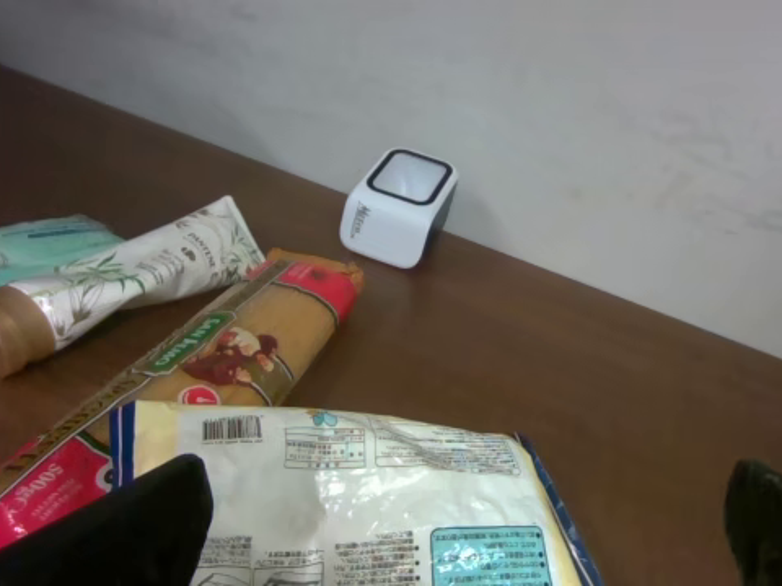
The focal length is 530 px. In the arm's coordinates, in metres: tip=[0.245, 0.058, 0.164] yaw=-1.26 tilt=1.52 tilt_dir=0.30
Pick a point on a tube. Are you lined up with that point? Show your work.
Tube: pixel (20, 319)
Where the gripper would land if lowered straight down: below the image
Offset right in the image ≈ -0.227 m
Offset up in the image ≈ 0.184 m
Image right, in the arm's axes = (cos(yaw), sin(yaw)) = (cos(-1.26), sin(-1.26)) = (0.306, -0.952)
Image up, in the arm's axes = (-sin(yaw), cos(yaw)) = (0.952, 0.306)
Move = offset right × image right + offset up × image up = -0.227 × (0.306, -0.952) + 0.184 × (0.952, 0.306) = (0.106, 0.272) m
Goal = tip + move = (0.245, 0.058) + (0.106, 0.272) = (0.351, 0.330) m
Distance to move = √(0.106² + 0.272²) = 0.292 m
Lined up (within 0.02 m)? 0.292 ≥ 0.02, so no
